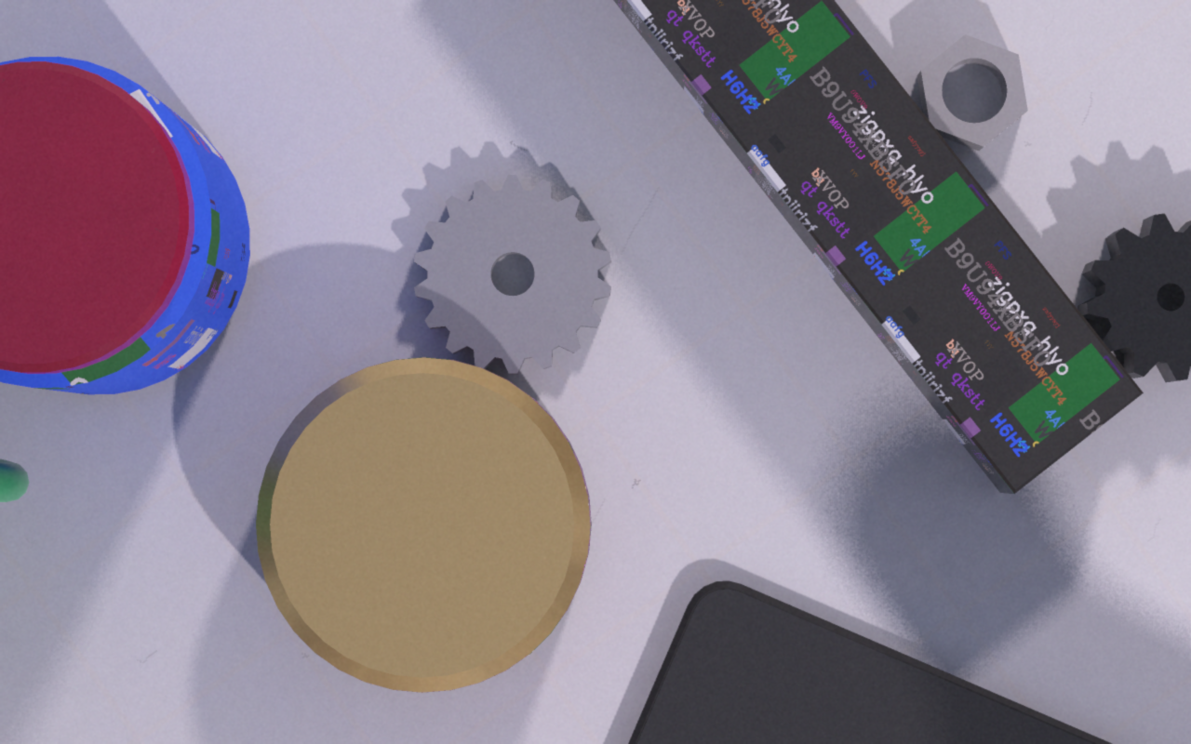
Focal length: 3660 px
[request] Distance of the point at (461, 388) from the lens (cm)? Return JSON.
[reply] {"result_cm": 92.6}
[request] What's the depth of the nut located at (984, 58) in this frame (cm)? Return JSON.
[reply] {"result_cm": 94.8}
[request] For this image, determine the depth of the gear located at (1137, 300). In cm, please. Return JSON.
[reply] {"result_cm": 94.1}
